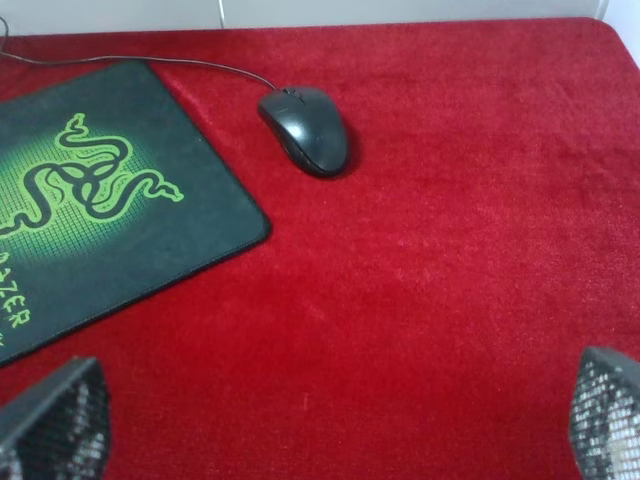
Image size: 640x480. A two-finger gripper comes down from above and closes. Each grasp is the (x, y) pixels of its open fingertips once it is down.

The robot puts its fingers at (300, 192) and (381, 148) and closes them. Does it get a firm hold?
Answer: No

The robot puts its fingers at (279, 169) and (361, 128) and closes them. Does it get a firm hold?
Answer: Yes

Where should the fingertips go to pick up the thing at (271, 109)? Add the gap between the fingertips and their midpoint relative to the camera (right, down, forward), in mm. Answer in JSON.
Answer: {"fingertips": [[268, 148], [346, 119]], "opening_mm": 77, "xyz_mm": [-12, -93, 530]}

